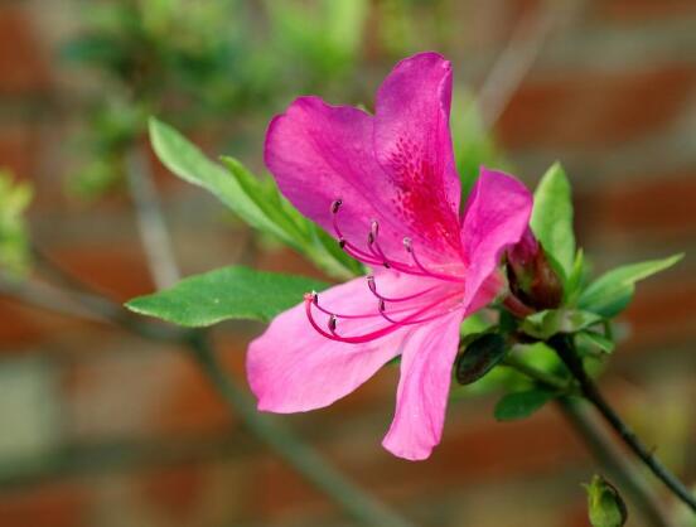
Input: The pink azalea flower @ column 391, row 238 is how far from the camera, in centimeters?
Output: It's about 30.3cm away.
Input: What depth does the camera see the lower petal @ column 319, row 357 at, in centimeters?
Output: Roughly 28.9cm from the viewpoint.
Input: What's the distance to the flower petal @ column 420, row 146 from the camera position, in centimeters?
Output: It's about 28.3cm away.
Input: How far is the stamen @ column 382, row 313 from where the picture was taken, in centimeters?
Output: Looks like 29.0cm.
